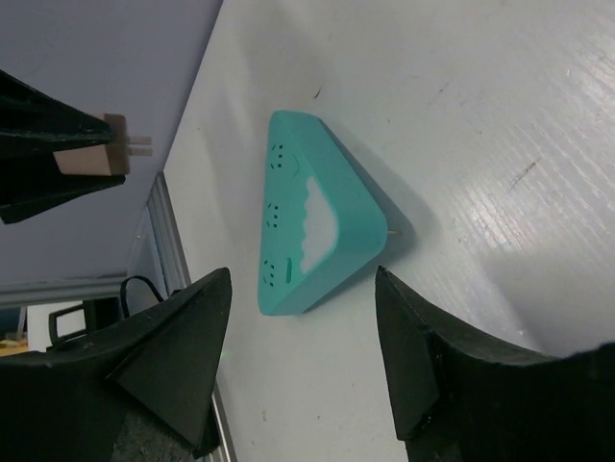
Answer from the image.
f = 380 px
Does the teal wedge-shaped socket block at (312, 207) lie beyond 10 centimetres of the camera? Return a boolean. true
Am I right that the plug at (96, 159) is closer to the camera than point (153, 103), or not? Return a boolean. true
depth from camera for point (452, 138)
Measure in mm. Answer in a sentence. From where the picture was taken, point (452, 138) is about 194 millimetres away.
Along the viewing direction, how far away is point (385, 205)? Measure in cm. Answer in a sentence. Point (385, 205) is at a depth of 22.9 centimetres.
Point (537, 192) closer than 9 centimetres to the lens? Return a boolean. false
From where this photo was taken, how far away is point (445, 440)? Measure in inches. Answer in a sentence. From where the picture was taken, point (445, 440) is about 2.8 inches away.
